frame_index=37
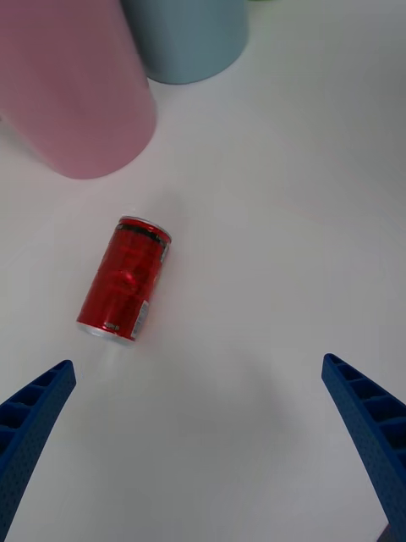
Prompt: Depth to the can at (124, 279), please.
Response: 11.0 inches

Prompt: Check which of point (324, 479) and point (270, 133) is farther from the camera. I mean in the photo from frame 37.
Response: Point (270, 133)

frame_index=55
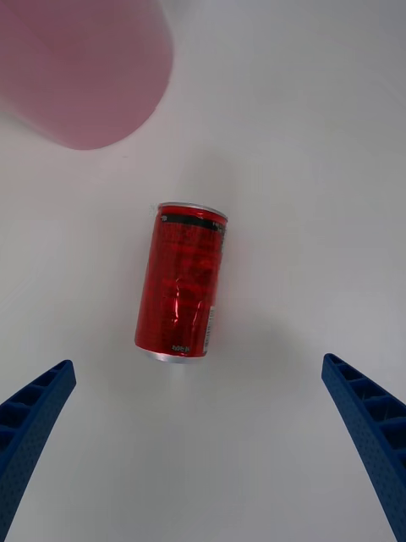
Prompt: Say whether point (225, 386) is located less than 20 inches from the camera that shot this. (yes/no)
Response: Yes

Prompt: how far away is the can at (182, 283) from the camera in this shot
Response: 8.6 inches

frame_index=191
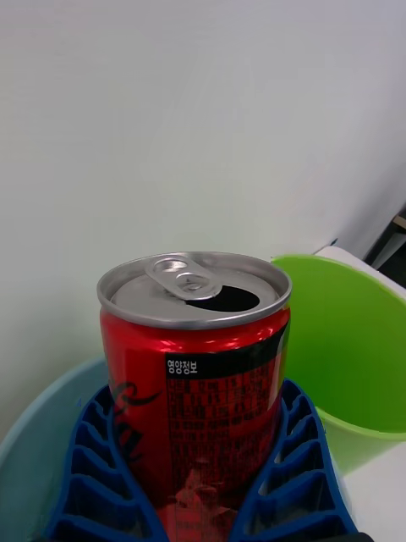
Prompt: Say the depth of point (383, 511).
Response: 14.4 inches

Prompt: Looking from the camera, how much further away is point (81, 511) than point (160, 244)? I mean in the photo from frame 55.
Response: 1.7 inches

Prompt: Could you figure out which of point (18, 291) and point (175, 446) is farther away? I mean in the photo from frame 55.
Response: Point (18, 291)

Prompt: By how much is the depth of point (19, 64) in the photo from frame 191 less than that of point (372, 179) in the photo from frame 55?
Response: 3.1 inches

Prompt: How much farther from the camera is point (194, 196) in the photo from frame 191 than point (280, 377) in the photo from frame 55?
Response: 2.6 inches

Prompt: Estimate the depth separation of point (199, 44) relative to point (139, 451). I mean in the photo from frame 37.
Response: 3.7 inches

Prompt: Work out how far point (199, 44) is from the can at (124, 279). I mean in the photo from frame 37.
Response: 10.7 inches

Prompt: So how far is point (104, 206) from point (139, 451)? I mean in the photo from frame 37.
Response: 9.7 inches

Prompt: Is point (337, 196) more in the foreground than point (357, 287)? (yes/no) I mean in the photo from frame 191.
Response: No

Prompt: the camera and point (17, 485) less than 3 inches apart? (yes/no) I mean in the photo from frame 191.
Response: No

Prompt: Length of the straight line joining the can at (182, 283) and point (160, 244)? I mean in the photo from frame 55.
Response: 1.2 inches

